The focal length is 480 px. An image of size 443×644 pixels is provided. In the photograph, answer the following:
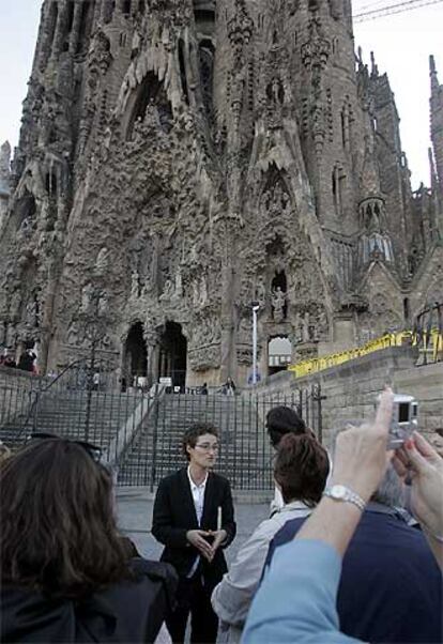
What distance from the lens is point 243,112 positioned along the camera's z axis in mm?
25750

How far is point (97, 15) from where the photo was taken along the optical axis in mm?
31594

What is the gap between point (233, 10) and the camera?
28609 mm

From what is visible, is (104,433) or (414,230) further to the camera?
(414,230)

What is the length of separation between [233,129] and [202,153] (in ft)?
7.49

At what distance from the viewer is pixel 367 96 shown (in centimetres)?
2959

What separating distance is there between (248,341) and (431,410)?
15424 millimetres

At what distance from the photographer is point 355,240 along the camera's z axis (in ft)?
73.5

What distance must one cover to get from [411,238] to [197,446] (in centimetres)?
2875

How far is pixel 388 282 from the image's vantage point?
20.6 meters

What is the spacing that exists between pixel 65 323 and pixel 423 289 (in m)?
16.7

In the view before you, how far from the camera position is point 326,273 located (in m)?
20.3

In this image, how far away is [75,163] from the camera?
90.5 ft

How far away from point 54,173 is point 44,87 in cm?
777

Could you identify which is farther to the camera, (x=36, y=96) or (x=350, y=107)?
(x=36, y=96)

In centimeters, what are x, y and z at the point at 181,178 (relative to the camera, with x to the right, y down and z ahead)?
(-208, -746, 2503)

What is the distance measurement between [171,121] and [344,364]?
66.9ft

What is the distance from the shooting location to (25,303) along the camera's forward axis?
80.8ft

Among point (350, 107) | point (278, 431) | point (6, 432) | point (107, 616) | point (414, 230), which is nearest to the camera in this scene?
point (107, 616)

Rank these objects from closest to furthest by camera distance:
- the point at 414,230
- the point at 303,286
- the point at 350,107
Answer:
the point at 303,286
the point at 350,107
the point at 414,230

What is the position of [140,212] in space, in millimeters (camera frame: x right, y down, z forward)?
(-4466, -6063, 26688)

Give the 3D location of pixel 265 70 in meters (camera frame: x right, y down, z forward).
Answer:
(2.36, -13.39, 25.66)

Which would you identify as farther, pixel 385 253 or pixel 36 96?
pixel 36 96
